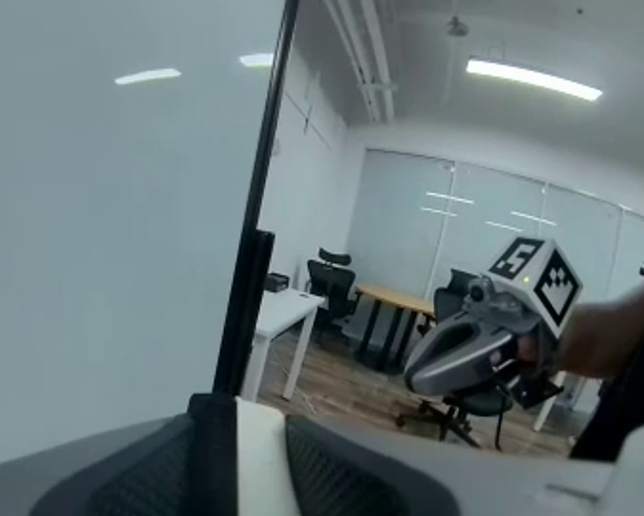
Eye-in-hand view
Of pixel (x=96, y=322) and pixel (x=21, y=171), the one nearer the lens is pixel (x=21, y=171).
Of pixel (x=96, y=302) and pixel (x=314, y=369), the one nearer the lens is pixel (x=96, y=302).
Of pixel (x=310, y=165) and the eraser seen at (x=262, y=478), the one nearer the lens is the eraser seen at (x=262, y=478).
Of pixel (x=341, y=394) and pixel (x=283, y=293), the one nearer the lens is pixel (x=283, y=293).
